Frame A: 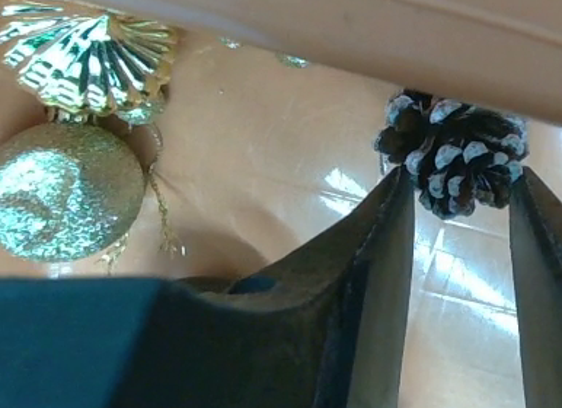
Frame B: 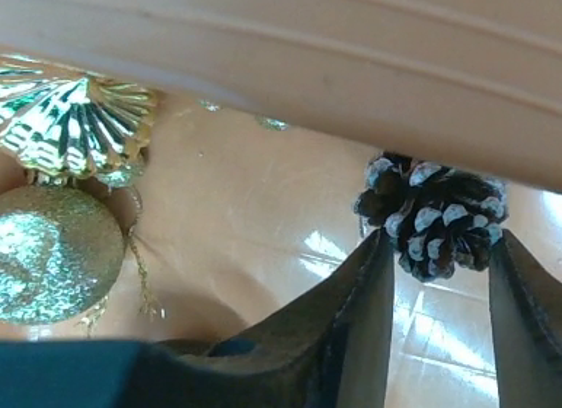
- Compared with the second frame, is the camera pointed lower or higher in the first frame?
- lower
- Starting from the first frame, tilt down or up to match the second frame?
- up
